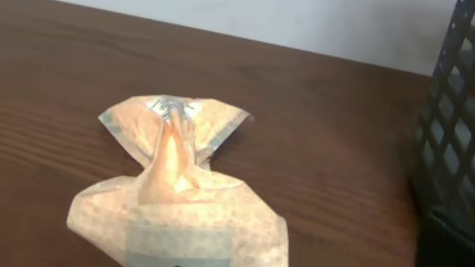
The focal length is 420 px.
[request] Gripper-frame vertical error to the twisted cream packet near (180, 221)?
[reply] Down 0.12 meters.
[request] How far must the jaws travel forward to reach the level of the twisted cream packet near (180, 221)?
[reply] 0.13 meters.
